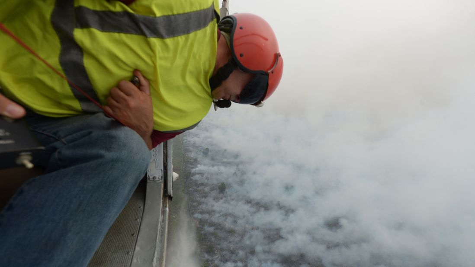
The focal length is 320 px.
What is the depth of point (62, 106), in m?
0.695
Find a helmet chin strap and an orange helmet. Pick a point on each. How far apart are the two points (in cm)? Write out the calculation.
Helmet chin strap: pixel (219, 81), depth ~ 90.1 cm
Orange helmet: pixel (253, 54), depth ~ 90.1 cm
Offset across the image ~ 12.1 cm
Depth offset = 90.1 - 90.1 = 0.0 cm
Distance = sqrt(offset across the image**2 + depth offset**2) = sqrt(12.1**2 + 0.0**2) = 12.1 cm
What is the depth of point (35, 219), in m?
0.573
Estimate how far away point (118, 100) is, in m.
0.718
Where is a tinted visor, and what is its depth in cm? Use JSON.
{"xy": [255, 90], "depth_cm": 97.1}
